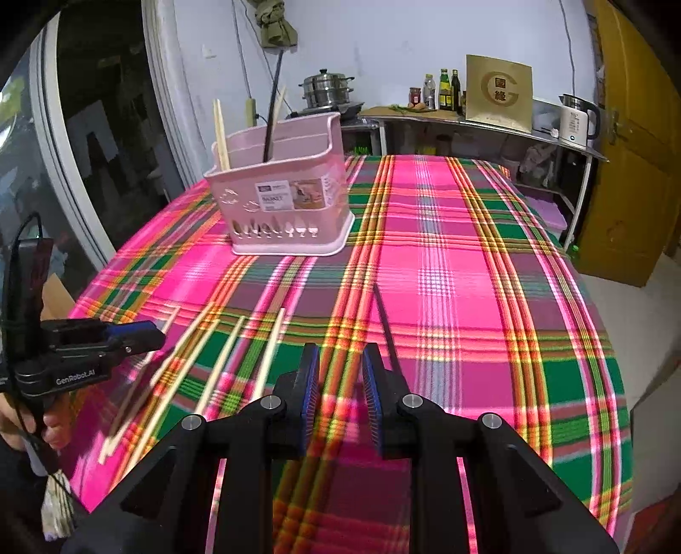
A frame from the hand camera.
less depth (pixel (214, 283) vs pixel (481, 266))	pixel (481, 266)
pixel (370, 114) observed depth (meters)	0.970
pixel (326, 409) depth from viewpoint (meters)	0.159
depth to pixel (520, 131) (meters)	0.756
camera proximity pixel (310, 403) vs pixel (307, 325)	pixel (310, 403)
